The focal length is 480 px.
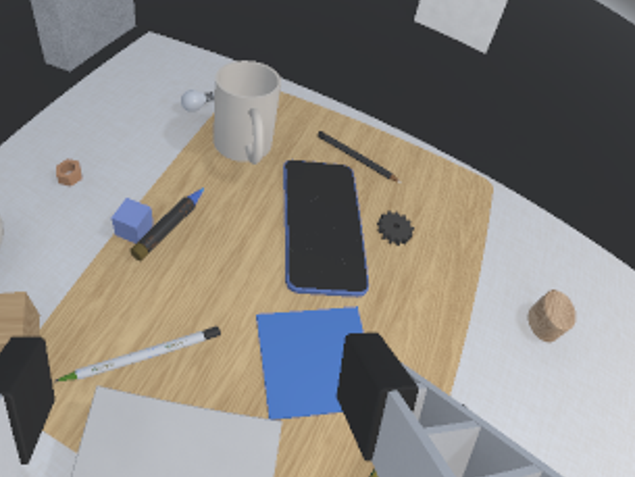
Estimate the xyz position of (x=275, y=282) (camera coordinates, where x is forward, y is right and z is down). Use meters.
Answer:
(0.432, -0.038, 0.040)

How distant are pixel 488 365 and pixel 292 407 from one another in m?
0.195

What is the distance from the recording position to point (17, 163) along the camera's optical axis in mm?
451

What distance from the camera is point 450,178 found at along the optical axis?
56.6cm

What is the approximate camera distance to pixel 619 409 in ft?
1.426

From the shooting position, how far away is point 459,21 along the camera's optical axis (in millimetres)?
2191

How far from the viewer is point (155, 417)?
0.289 meters

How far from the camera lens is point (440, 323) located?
1.458 ft

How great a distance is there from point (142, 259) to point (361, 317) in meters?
0.204

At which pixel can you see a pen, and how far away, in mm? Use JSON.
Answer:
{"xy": [142, 355], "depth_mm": 355}

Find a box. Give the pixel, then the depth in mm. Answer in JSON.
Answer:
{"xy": [175, 465], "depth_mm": 274}

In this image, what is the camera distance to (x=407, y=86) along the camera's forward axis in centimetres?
189.8

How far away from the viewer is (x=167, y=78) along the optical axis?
0.577m

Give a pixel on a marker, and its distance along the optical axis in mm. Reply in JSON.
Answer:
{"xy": [165, 226], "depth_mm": 425}

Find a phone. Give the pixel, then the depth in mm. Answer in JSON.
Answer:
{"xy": [323, 230], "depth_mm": 468}

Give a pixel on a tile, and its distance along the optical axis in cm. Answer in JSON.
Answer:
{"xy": [305, 359], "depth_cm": 39.1}

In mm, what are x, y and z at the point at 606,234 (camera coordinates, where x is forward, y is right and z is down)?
(1670, 1151, -30)
